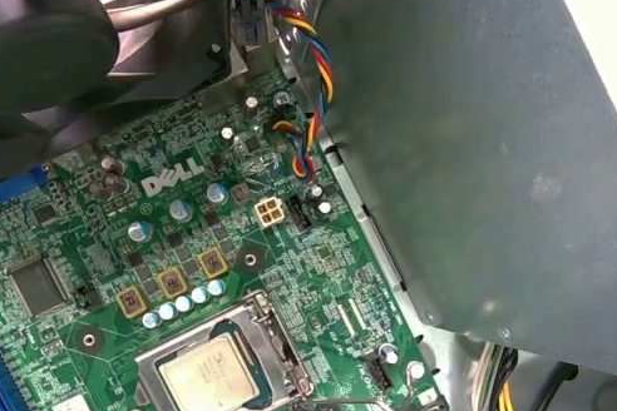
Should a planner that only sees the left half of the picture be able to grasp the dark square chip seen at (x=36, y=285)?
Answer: yes
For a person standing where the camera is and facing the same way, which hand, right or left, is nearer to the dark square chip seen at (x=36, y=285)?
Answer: left
